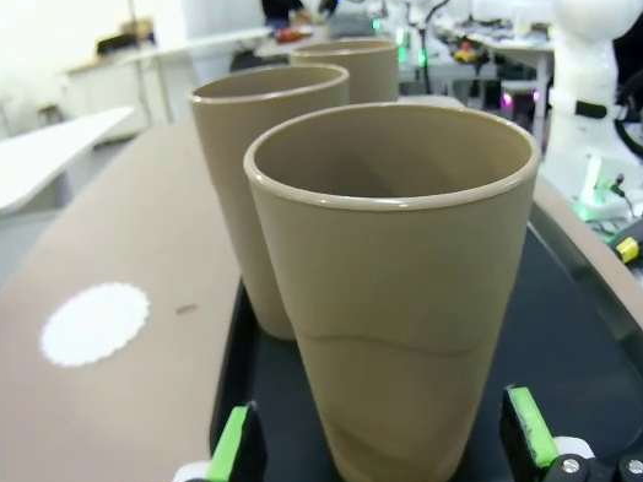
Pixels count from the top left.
Checking: how far is pixel (273, 378) from my camera right now? Reply in plain English. Answer: The distance from the camera to pixel (273, 378) comes out to 26.1 centimetres.
Taking 6 centimetres as the threshold, is pixel (335, 416) beyond it from the camera? Reply YES or NO. Answer: YES
What is the Euclidean distance between pixel (561, 206) and pixel (32, 55)? Reply in plain English. Answer: Going straight from pixel (561, 206) to pixel (32, 55) covers 528.4 centimetres.
Quick one: pixel (214, 276) nearer the lens than pixel (210, 48)? Reply YES or NO. Answer: YES
Now determine: pixel (183, 439) or pixel (561, 206), which is farther from the camera? Reply in plain English. Answer: Of pixel (183, 439) and pixel (561, 206), the one with the larger depth is pixel (561, 206).
Please tell me the depth of pixel (32, 55) as seen from the camera. Reply in plain English. Answer: The range from the camera to pixel (32, 55) is 388.5 centimetres.
How far is pixel (210, 48) away from pixel (214, 276)? Reply in plain English. Answer: The segment joining pixel (210, 48) and pixel (214, 276) has a length of 358.6 centimetres.
